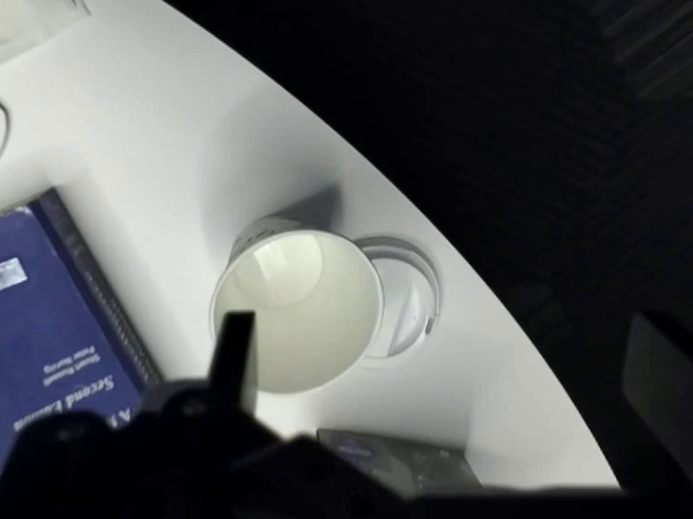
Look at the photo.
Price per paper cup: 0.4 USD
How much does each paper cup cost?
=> Each paper cup costs 0.4 USD.
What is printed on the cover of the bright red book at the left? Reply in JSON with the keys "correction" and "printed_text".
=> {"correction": "The book at the left is blue, not red.", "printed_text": "The readable words include Second Edition."}
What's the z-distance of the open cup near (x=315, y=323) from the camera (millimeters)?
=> Approx. 395 millimetres.
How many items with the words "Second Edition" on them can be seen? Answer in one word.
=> One
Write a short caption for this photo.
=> A view down into an empty cup near the curved edge of a tabletop.
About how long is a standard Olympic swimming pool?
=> 50 metres
